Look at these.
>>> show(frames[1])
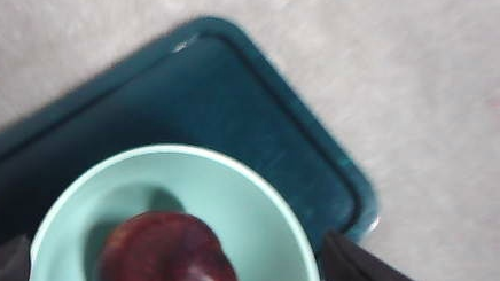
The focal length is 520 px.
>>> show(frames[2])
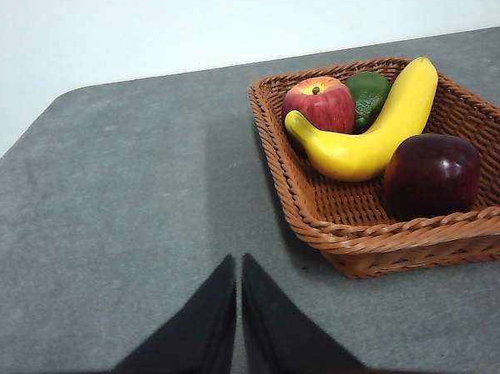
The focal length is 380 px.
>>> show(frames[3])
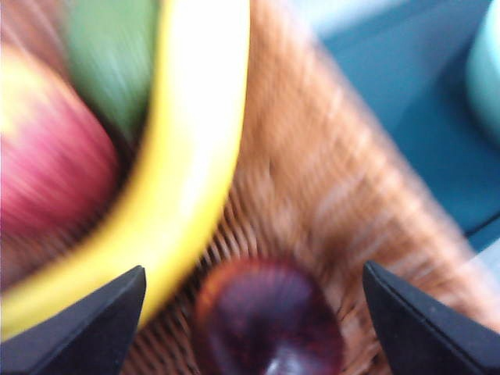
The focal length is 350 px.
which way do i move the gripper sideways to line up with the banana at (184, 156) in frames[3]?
left
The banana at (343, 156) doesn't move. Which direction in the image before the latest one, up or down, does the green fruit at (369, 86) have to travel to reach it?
down
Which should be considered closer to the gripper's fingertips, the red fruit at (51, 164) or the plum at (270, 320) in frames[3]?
plum
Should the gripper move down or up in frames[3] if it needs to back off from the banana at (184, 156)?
down
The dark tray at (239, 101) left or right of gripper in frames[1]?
right
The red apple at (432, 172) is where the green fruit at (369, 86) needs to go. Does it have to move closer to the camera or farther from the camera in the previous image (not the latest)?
closer
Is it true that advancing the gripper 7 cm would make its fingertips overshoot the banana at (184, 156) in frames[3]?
yes
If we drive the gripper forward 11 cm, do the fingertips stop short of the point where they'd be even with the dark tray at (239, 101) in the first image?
yes
